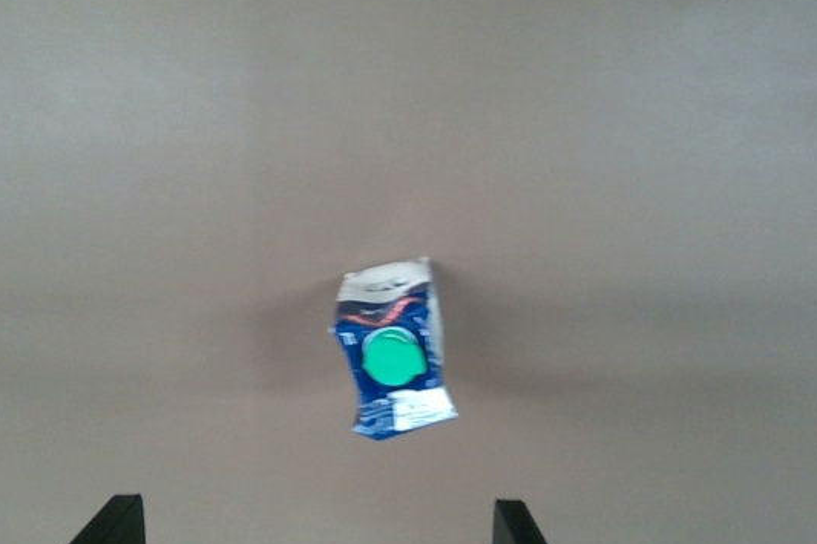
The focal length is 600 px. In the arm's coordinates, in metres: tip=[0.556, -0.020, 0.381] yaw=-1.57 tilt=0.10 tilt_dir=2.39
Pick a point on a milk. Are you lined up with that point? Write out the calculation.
Milk: pixel (394, 350)
Where the gripper would land: (365, 337)
Offset right in the image ≈ 0.017 m
Offset up in the image ≈ -0.006 m
Image right, in the arm's axes = (cos(yaw), sin(yaw)) = (cos(-1.57), sin(-1.57)) = (0.001, -1.000)
Image up, in the arm's axes = (-sin(yaw), cos(yaw)) = (1.000, 0.001)
Move = offset right × image right + offset up × image up = 0.017 × (0.001, -1.000) + (-0.006) × (1.000, 0.001) = (-0.006, -0.017) m
Target = tip + move = (0.556, -0.020) + (-0.006, -0.017) = (0.550, -0.037) m
Distance to move = √((-0.006)² + (-0.017)²) = 0.018 m
Lined up (within 0.02 m)? 0.018 < 0.02, so yes
